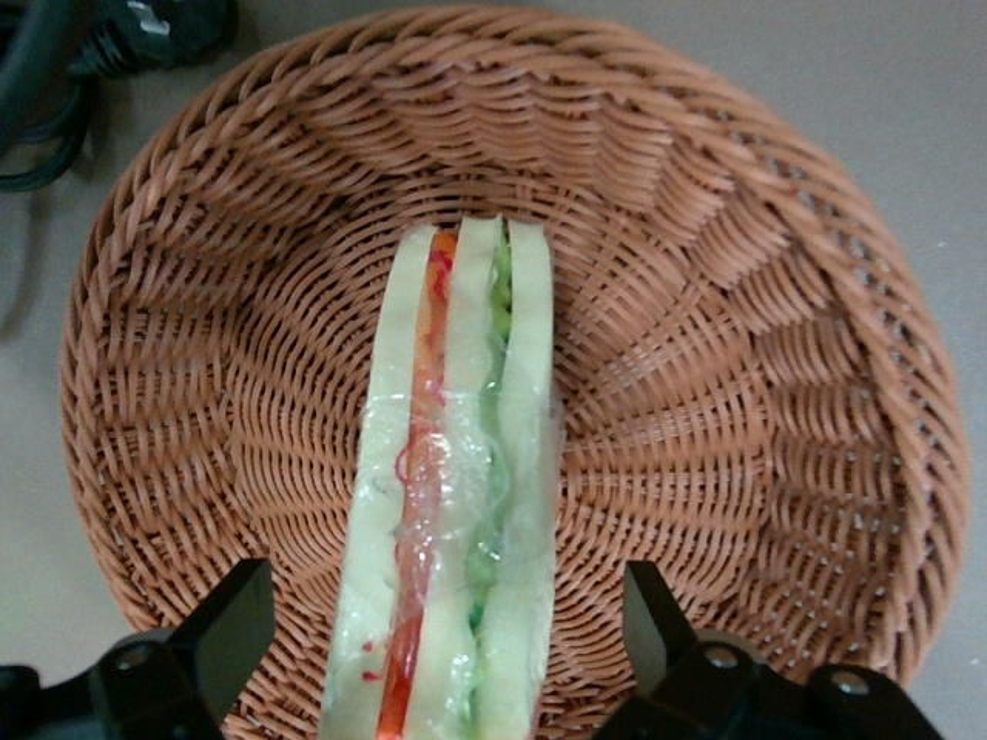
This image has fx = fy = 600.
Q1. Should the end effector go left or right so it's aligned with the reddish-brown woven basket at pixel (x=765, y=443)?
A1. Should be right.

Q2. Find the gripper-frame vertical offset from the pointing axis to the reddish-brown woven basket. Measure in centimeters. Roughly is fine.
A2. Move 2 centimeters up.

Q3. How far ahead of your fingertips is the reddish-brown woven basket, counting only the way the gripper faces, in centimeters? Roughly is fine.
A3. That'd be 5 centimeters.

